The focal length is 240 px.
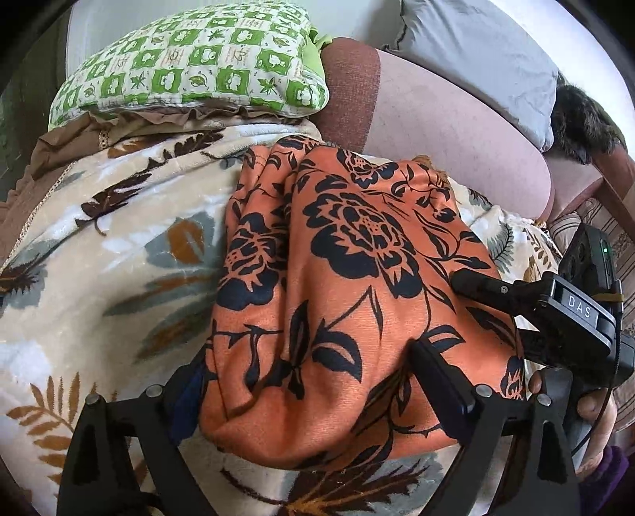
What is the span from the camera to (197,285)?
15.9cm

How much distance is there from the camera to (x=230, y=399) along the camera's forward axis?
8.2 centimetres

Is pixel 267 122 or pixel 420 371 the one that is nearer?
pixel 420 371

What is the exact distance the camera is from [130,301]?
135mm

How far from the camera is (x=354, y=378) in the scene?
0.263 feet

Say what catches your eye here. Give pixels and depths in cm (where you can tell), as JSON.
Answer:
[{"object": "green checked pillow", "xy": [191, 68]}, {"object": "pink cushion", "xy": [457, 127], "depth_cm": 36.3}, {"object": "beige leaf-patterned blanket", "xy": [119, 238], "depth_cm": 16.1}, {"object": "grey pillow", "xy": [476, 60]}, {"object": "orange garment", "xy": [357, 298], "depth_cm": 9.7}]

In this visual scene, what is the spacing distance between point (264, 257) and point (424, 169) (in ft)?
0.662

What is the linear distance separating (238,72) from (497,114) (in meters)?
0.603

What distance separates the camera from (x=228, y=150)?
24.3 centimetres

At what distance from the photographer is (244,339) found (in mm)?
99

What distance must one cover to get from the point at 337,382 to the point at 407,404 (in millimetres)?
42

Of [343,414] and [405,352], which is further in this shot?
[405,352]

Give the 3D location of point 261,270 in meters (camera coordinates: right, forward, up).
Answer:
(-0.028, 0.121, 0.001)

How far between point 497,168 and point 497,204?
0.097 meters

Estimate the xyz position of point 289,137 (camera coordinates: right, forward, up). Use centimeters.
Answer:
(-2.8, 21.7, 13.6)

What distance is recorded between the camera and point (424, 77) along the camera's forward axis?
33.6 cm

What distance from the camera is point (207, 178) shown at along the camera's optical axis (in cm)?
22.4

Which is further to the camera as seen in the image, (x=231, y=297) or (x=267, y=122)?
(x=267, y=122)
